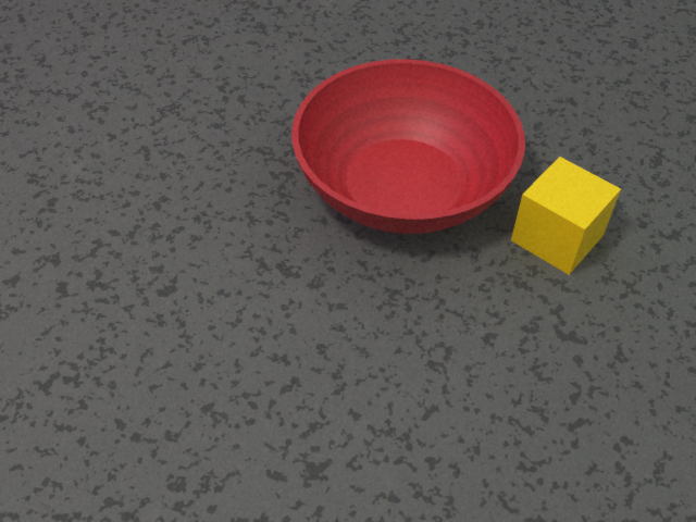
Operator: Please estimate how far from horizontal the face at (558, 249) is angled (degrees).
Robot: 90
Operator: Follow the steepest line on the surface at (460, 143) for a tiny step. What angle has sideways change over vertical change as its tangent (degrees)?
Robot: 50
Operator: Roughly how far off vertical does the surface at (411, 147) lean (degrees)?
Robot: 90
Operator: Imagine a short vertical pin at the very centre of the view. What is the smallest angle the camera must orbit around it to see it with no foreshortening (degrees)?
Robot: 51
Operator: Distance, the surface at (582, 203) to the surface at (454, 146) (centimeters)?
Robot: 8
